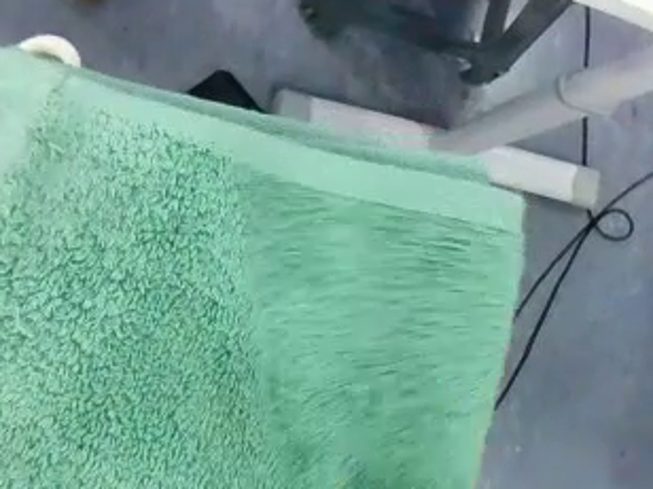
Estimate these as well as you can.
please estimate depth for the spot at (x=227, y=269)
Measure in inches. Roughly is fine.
7 in
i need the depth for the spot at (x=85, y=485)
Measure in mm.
159 mm
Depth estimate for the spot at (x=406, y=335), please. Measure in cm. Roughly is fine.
17 cm
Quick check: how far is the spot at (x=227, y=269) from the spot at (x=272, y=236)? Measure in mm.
13 mm
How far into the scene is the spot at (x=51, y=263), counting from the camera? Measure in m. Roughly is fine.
0.17 m
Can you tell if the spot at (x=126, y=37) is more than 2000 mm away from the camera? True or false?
False
